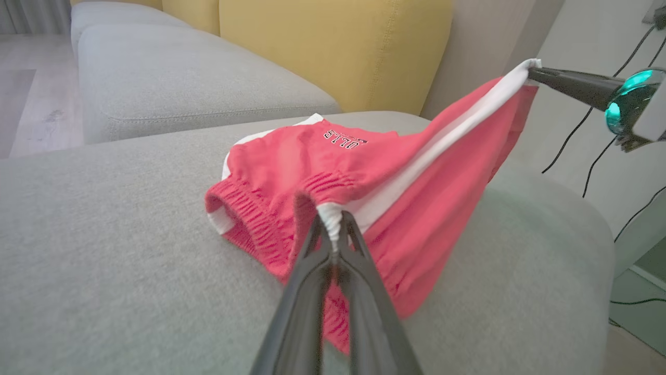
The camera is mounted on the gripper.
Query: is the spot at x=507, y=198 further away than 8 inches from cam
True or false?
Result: true
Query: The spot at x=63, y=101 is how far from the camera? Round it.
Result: 113 centimeters.
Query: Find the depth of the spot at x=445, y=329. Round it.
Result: About 17 centimeters from the camera.
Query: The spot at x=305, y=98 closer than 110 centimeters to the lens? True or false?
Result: true
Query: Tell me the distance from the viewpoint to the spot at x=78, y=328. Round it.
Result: Close to 12 centimeters.
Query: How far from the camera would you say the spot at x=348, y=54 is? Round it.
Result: It's roughly 70 centimeters from the lens.
